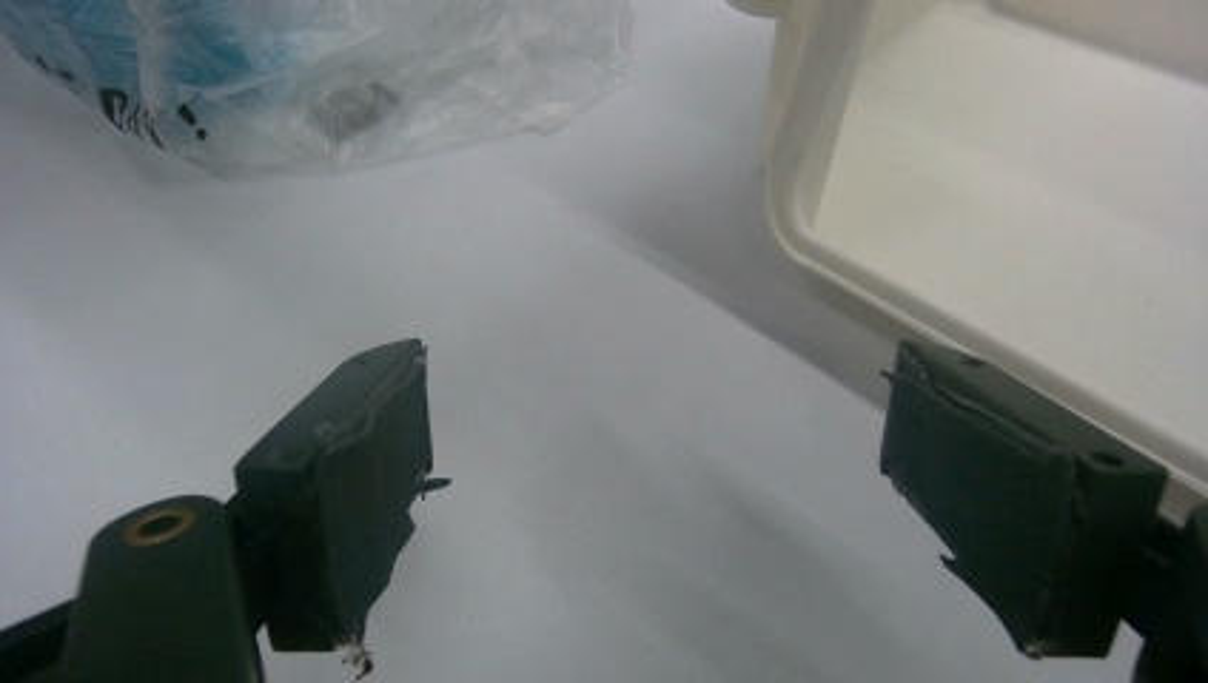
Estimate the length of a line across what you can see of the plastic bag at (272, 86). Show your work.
True span ≈ 17.8 cm
Edge pixels: (66, 86), (613, 86)
Span in the image = 613 − 66 = 547 px
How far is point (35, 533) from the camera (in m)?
0.123
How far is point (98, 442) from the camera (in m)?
0.134
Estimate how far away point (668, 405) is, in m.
0.143
